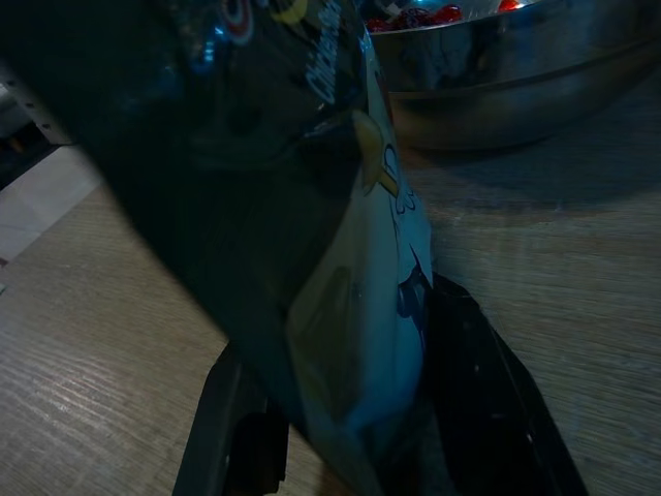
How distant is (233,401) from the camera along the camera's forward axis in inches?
2.65

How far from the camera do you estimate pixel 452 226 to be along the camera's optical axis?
14.0 centimetres

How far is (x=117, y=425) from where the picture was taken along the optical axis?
0.129m

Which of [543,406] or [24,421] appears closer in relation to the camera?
[543,406]

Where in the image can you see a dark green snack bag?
(310, 248)

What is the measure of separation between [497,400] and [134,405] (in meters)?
0.116

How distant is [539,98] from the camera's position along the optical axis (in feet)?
0.441

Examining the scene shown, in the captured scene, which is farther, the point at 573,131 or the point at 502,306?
the point at 573,131

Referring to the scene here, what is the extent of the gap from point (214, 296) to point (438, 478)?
0.208 ft

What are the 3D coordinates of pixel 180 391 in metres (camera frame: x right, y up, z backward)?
(-0.048, -0.046, -0.132)

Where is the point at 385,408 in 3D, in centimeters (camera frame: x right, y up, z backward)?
(1.0, -2.8, -7.2)

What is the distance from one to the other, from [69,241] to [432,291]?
22.9cm

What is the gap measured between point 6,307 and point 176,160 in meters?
0.213

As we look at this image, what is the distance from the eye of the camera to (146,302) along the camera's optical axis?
0.561 ft

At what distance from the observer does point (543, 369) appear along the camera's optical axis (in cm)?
9.8

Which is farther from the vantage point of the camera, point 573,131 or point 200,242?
point 573,131

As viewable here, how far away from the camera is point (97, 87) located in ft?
0.152

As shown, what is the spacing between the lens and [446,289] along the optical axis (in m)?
0.085
